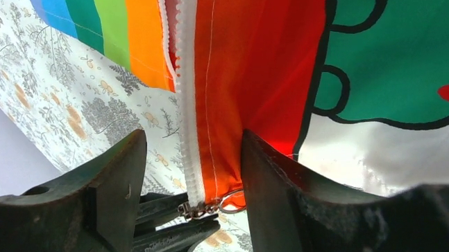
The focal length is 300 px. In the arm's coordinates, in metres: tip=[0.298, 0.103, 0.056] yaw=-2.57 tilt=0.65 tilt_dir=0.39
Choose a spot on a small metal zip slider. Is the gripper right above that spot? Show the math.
Small metal zip slider: pixel (196, 209)
Where the gripper would land: (236, 89)
Error right in the image ≈ 0.019 m (measured parallel to the ground, though from here the point appears left of the landing spot)
Error up in the image ≈ -0.020 m
Image right, in the arm's axes = (cos(yaw), sin(yaw)) = (cos(-2.57), sin(-2.57)) = (-0.841, -0.541)
Image up, in the arm's axes = (-sin(yaw), cos(yaw)) = (0.541, -0.841)
Move = error right × image right + error up × image up = 0.019 × (-0.841, -0.541) + (-0.020) × (0.541, -0.841) = (-0.027, 0.007) m
New position = tip + move = (0.298, 0.103) + (-0.027, 0.007) = (0.271, 0.110) m
Length of the move = √((-0.027)² + 0.007²) = 0.028 m
Lined up (within 0.02 m)? 0.028 ≥ 0.02, so no
